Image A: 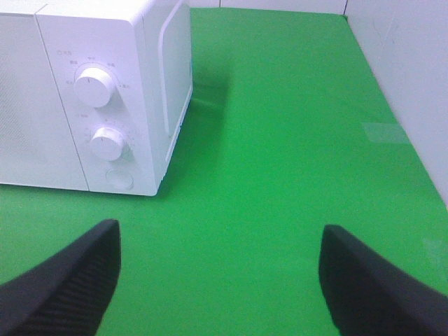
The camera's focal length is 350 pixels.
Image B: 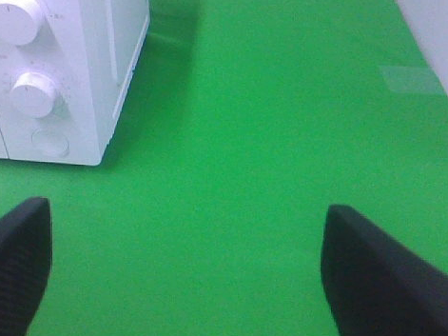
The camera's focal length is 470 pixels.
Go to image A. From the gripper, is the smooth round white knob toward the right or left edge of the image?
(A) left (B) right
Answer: A
